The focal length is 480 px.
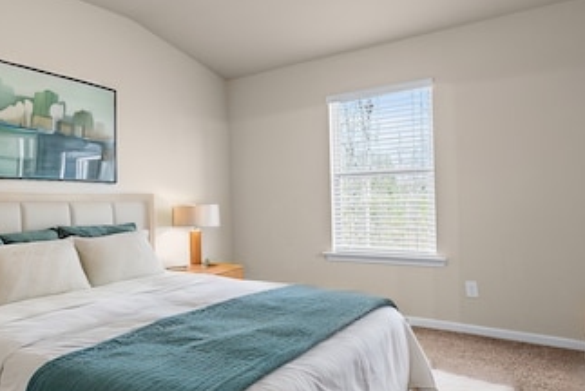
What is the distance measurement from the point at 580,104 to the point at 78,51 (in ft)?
12.4

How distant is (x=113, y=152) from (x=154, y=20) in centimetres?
127

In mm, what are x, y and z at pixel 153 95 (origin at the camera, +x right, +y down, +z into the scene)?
(-1327, -944, 4349)

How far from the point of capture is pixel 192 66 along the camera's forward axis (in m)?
4.91

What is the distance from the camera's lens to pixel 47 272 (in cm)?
256

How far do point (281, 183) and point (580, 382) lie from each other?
9.32 feet

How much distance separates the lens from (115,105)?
3.89 meters

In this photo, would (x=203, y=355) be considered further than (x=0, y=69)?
No

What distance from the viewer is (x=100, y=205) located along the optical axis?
143 inches

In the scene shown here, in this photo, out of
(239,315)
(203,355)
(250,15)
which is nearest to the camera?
(203,355)

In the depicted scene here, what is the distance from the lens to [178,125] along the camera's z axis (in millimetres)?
4670

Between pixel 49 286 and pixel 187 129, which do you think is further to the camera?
pixel 187 129

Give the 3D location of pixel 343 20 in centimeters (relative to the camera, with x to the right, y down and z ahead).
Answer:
(36, -146, 426)

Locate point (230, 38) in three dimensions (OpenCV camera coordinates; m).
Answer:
(-0.62, -1.47, 4.53)

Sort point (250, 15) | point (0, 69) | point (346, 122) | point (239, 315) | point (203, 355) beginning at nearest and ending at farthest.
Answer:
point (203, 355)
point (239, 315)
point (0, 69)
point (250, 15)
point (346, 122)

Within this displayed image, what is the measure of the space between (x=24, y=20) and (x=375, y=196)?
337 centimetres

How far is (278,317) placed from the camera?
2.33 metres

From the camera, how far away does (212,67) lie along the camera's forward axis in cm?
515

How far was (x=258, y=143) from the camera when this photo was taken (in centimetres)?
529

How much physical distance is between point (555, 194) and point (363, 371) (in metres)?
2.69

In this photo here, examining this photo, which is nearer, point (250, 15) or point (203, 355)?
point (203, 355)

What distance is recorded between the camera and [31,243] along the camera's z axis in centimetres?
262

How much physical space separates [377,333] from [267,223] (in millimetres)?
2968
